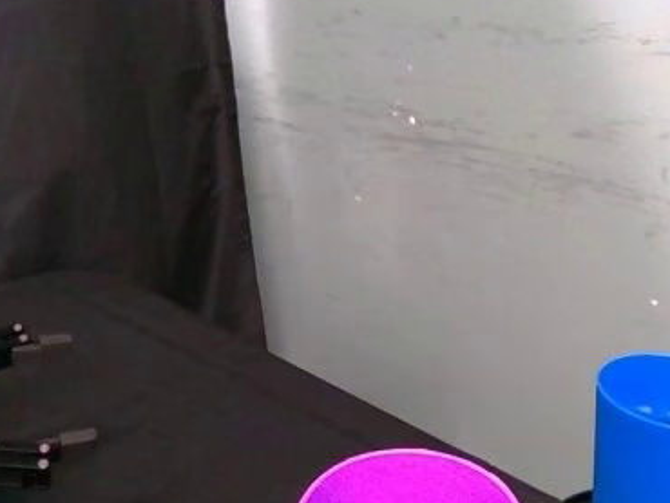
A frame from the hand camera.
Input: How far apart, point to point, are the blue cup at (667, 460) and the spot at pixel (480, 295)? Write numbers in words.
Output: Sixty centimetres.
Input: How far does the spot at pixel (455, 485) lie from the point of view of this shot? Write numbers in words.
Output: Sixteen centimetres.
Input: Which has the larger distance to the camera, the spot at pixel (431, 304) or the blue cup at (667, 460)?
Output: The spot at pixel (431, 304).
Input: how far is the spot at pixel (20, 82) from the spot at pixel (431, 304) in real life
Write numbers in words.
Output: Fifty-five centimetres.
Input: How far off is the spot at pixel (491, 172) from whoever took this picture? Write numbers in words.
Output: Eighty-one centimetres.
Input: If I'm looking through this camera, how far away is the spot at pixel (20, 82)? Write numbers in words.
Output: Eighty-two centimetres.
